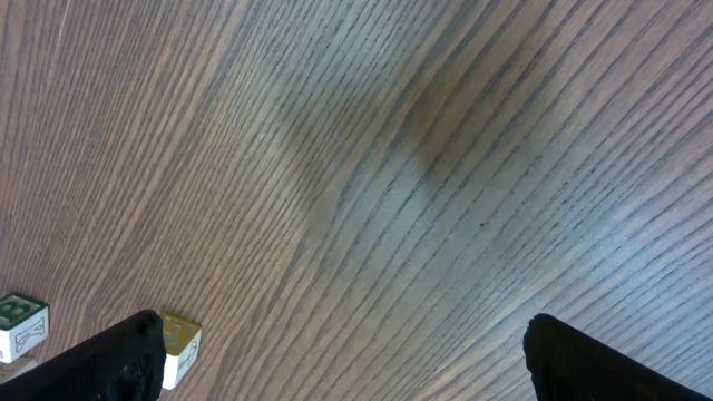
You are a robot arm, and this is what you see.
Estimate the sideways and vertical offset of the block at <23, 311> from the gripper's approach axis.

left 23.8 cm, then down 10.9 cm

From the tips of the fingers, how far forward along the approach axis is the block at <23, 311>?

~12.7 cm

